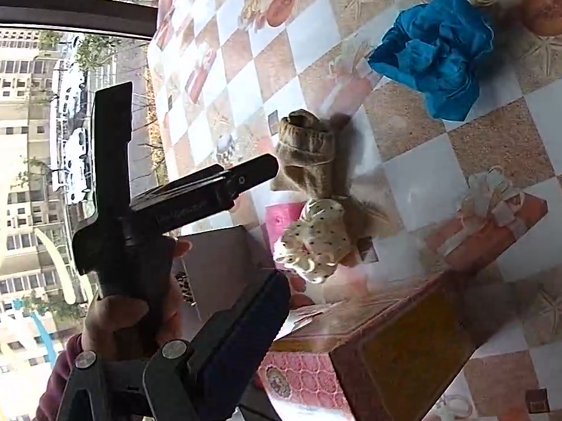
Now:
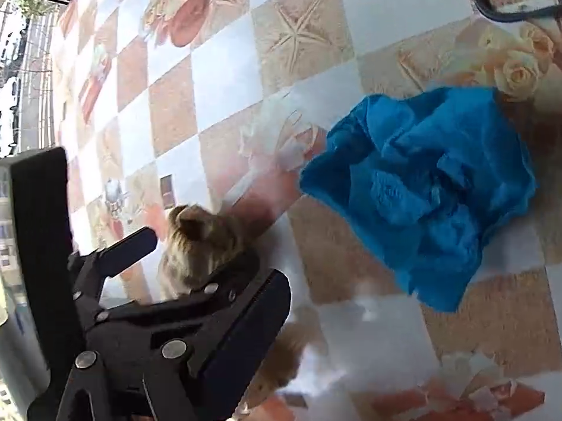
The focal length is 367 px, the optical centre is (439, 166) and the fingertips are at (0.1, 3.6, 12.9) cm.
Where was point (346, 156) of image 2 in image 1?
[394, 47]
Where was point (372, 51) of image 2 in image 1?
out of view
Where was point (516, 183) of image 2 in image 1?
[482, 33]
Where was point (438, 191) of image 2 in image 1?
[438, 41]
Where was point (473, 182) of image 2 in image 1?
[458, 36]
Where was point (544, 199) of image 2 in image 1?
[514, 55]
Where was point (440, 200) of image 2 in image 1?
[440, 44]
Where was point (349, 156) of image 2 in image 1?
[395, 47]
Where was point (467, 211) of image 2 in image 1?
[457, 51]
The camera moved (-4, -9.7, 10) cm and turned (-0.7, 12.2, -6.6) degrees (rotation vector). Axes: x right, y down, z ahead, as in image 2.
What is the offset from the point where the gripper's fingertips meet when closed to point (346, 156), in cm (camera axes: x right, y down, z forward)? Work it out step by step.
Match in image 1: (394, 47)
Lens distortion: too large to triangulate
Depth by eye: about 15.1 cm
Right of the camera = (x - centre x) * depth / focal length = (346 - 439) * 15.1 / 367 = -3.8 cm
Down from the camera = (y - centre y) * depth / focal length = (156 - 166) * 15.1 / 367 = -0.4 cm
From the fingertips = (right, down, depth) - fingertips = (-3.8, -0.4, 15.1) - (0.1, 3.6, 12.9) = (-3.9, -4.0, 2.2) cm
Between the fingers? no
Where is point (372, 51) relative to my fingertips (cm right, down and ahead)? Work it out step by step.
Match in image 1: out of view, so can't triangulate
Depth by eye: about 18.3 cm
Right of the camera: about -3.5 cm
Down from the camera: about -6.0 cm
From the fingertips = (right, down, depth) - fingertips = (-3.5, -6.0, 18.3) - (0.1, 3.6, 12.9) = (-3.6, -9.6, 5.4) cm
Between the fingers? no
